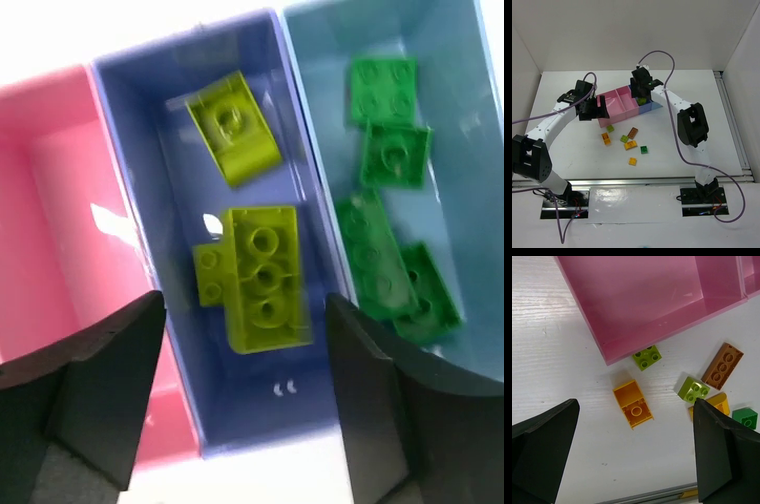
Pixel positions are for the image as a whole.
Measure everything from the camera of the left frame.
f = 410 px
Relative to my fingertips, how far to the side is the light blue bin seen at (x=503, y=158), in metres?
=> right 0.101 m
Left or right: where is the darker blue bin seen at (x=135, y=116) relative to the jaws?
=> left
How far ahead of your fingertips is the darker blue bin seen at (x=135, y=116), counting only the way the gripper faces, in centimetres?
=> approx. 8.6 cm
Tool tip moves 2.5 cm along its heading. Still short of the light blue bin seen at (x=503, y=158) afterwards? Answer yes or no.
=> yes
